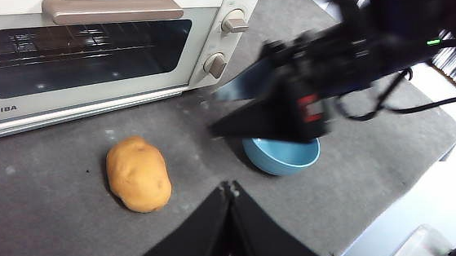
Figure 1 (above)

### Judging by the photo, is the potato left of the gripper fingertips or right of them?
left

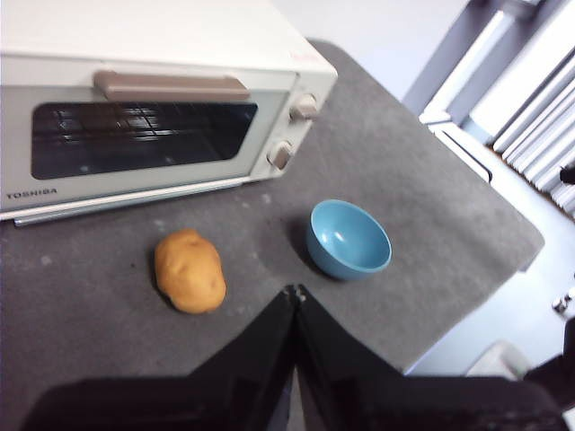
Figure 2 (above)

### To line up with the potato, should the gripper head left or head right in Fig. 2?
left

